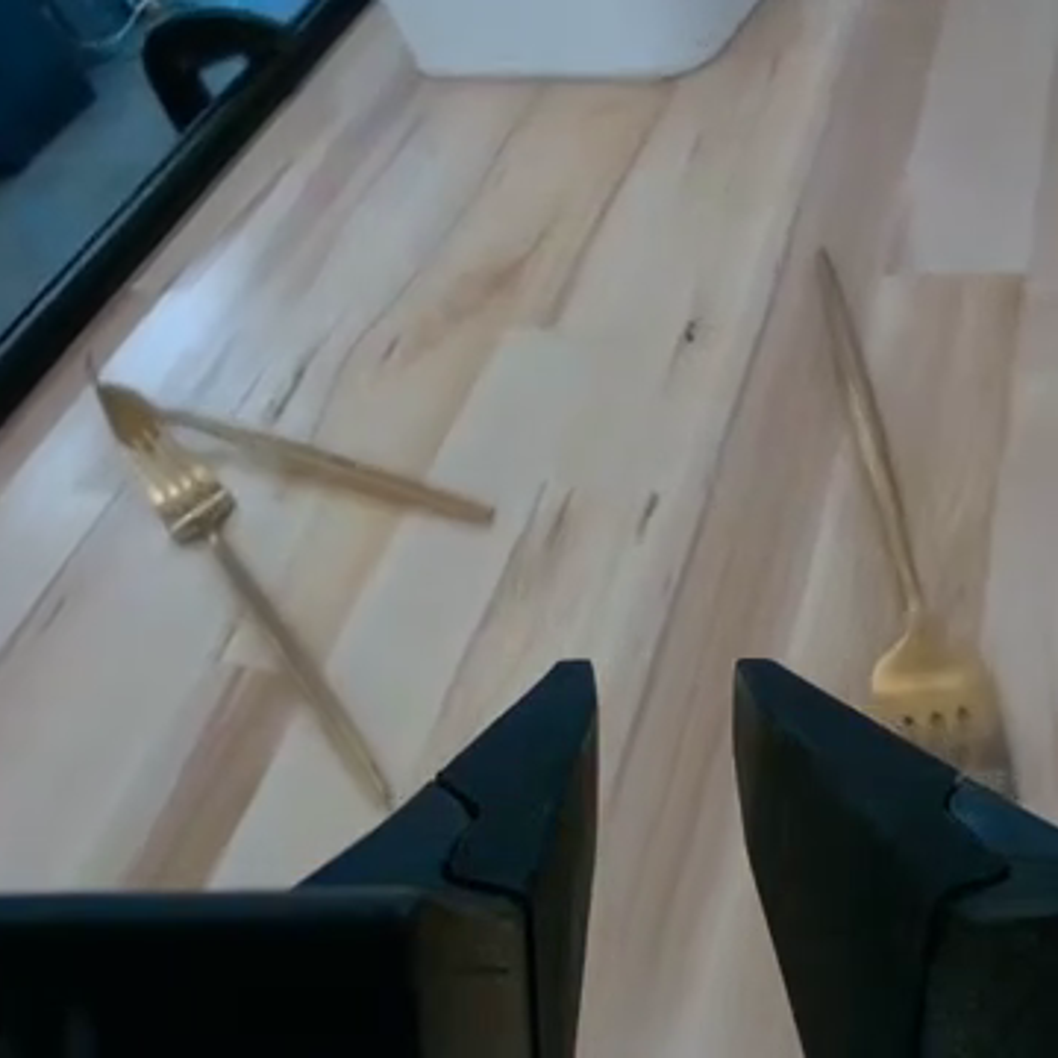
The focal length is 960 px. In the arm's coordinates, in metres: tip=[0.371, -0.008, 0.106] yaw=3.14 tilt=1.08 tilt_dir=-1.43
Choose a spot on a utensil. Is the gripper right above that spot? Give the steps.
Utensil: at (930, 686)
Spot straight below the gripper: (775, 991)
Error right in the picture ~ 0.046 m
Error up in the picture ~ 0.063 m
Picture right, in the arm's axes = (cos(yaw), sin(yaw)) = (cos(3.14), sin(3.14)) = (-1.000, 0.002)
Picture up, in the arm's axes = (-sin(yaw), cos(yaw)) = (-0.002, -1.000)
Move = error right * picture right + error up * picture up = 0.046 * (-1.000, 0.002) + 0.063 * (-0.002, -1.000) = (-0.046, -0.063) m
Goal = tip + move = (0.371, -0.008) + (-0.046, -0.063) = (0.325, -0.071) m
Length of the move = sqrt((-0.046)**2 + (-0.063)**2) = 0.078 m
Lined up (within 0.02 m)? 0.078 >= 0.02, so no
